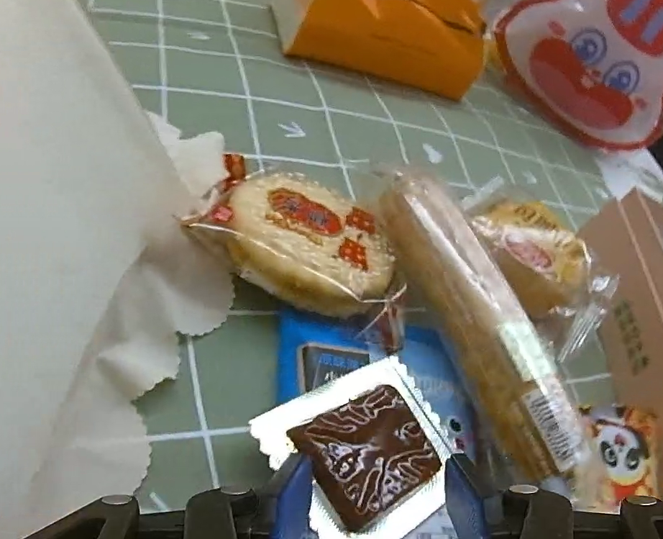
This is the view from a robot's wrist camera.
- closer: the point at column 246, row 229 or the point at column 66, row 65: the point at column 66, row 65
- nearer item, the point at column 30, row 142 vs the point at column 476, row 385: the point at column 30, row 142
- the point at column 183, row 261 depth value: 20.5 centimetres
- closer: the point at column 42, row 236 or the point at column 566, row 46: the point at column 42, row 236
